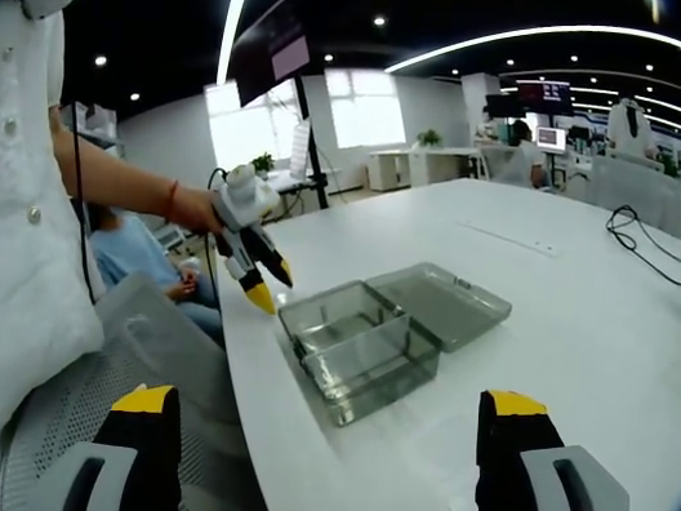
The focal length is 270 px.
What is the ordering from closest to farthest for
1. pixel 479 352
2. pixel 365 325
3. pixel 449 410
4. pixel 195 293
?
1. pixel 449 410
2. pixel 479 352
3. pixel 365 325
4. pixel 195 293

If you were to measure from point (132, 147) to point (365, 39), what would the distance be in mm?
4653

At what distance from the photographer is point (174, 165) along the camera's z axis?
13.533ft

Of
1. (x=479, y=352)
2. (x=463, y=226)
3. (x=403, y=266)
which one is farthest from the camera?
(x=463, y=226)

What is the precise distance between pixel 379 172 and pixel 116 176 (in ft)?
16.039

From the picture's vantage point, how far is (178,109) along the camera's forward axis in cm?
388.1

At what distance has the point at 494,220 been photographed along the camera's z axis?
0.630 m

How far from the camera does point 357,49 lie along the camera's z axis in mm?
4114

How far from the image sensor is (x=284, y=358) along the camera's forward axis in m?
0.301

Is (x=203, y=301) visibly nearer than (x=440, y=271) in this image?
No

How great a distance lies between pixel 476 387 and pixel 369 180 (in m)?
5.311

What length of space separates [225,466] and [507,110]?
13.415 ft

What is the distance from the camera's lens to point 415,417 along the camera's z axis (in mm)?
201

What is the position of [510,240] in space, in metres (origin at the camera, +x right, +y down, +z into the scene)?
(0.363, -0.037, 0.503)

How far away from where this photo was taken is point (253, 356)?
30.9 cm

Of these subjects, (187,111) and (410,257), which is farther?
(187,111)

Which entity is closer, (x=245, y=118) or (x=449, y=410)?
(x=449, y=410)

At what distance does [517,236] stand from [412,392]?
0.469 meters

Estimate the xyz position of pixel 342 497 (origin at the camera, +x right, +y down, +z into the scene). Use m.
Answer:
(0.004, 0.175, 0.141)

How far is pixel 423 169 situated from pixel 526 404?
13.651 ft

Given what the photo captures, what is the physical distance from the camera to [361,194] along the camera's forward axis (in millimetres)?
4885

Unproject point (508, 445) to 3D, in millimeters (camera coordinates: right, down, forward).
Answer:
(52, 56, 56)

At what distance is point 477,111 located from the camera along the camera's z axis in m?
4.736
